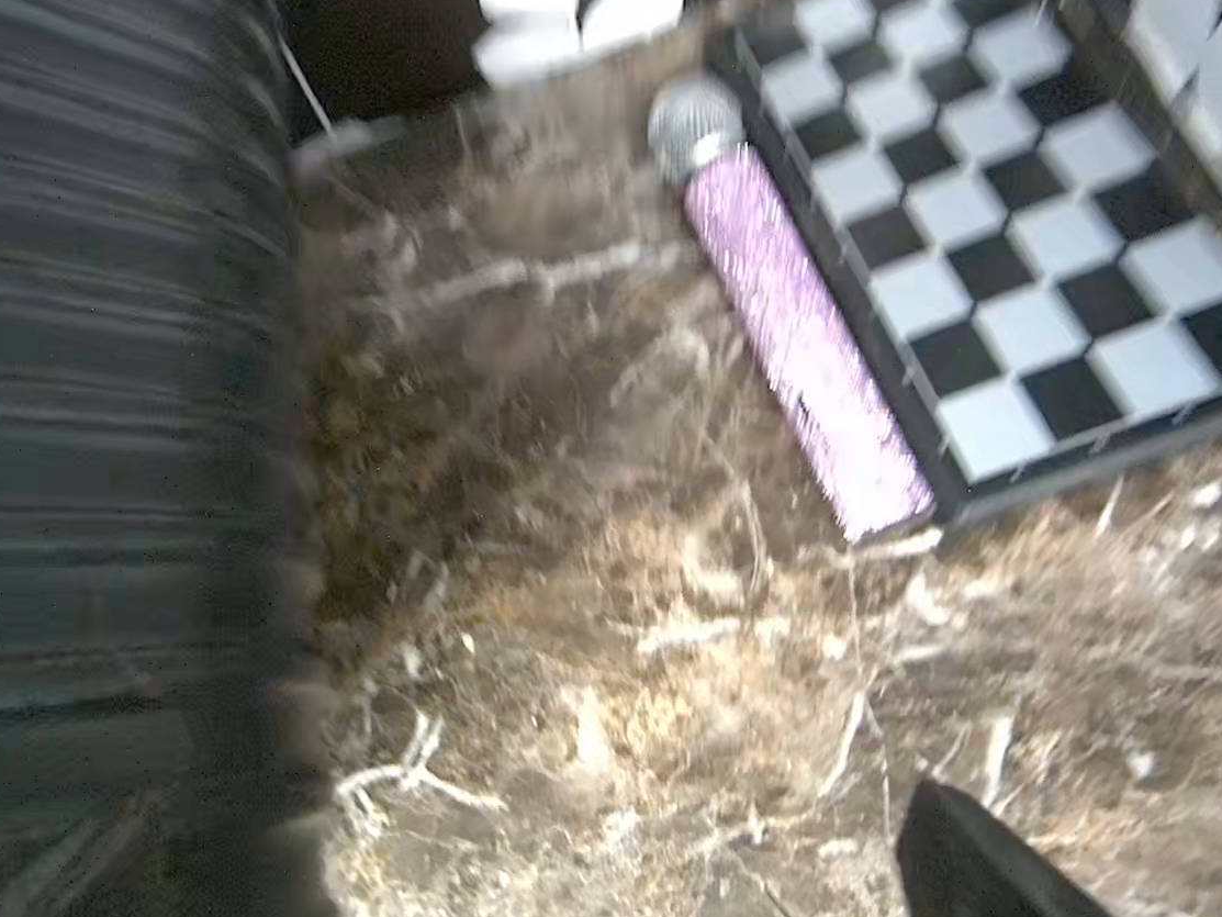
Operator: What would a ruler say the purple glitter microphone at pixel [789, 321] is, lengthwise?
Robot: 9.2 inches
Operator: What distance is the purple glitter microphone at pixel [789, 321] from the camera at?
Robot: 13.4 inches
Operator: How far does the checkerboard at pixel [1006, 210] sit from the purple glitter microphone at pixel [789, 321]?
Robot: 4.3 inches
